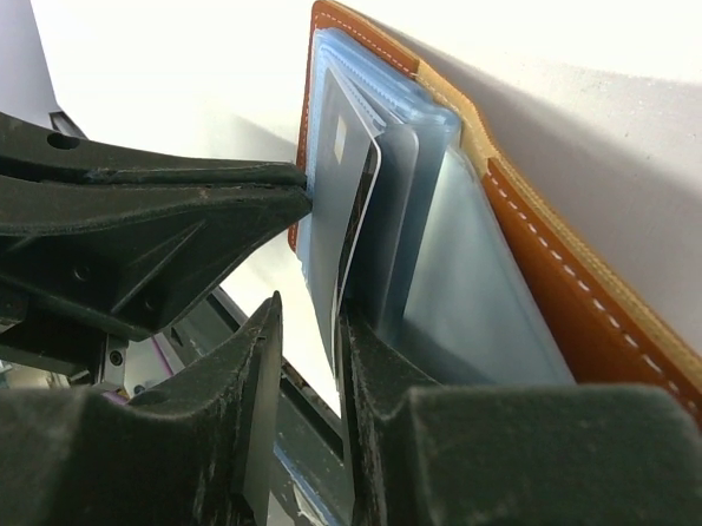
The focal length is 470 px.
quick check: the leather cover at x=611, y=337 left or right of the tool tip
Right, no doubt.
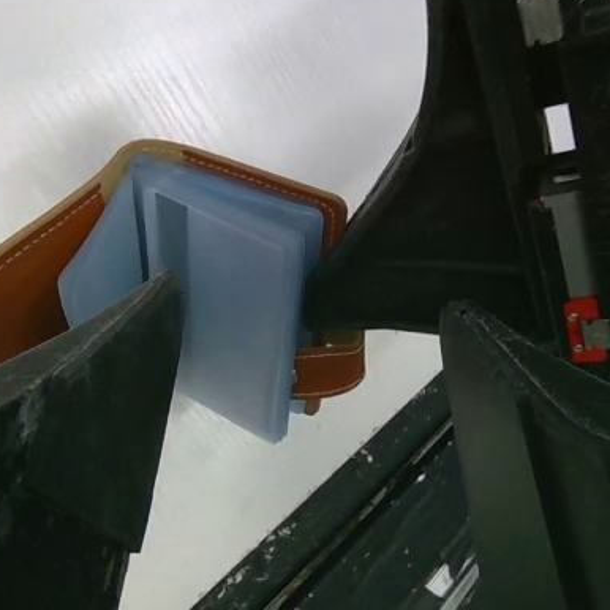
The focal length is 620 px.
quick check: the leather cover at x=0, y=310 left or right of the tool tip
Left, no doubt.
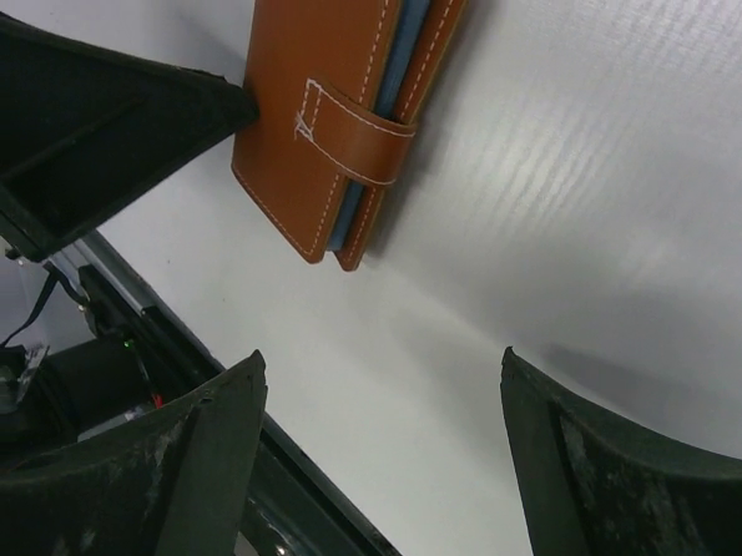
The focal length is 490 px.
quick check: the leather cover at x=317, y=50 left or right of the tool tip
Left, no doubt.
